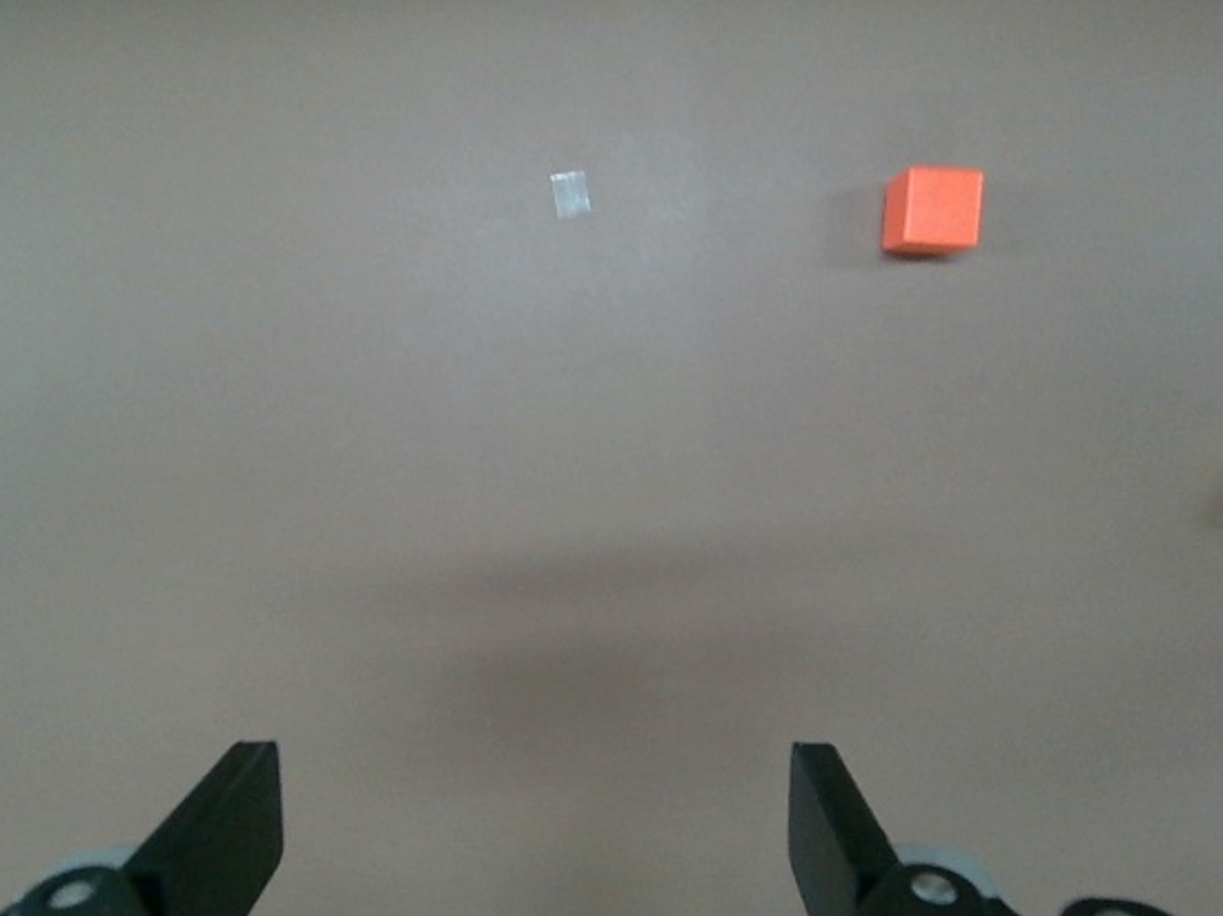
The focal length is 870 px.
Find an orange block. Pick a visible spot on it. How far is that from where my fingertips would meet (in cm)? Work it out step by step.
Where the fingertips would meet: pixel (538, 761), depth ≈ 16.4 cm
Orange block: pixel (934, 201), depth ≈ 55.7 cm
Ahead = object depth − fingertip depth = 55.7 − 16.4 = 39.3 cm
Right of the fingertips ≈ 23.2 cm
Down from the fingertips ≈ -21.3 cm
Straight-line distance = √(ahead² + right² + down²) = √(39.3² + 23.2² + (-21.3)²) = 50.4 cm
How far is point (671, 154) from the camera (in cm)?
60.5
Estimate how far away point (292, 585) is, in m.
0.64
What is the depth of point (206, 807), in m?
0.13
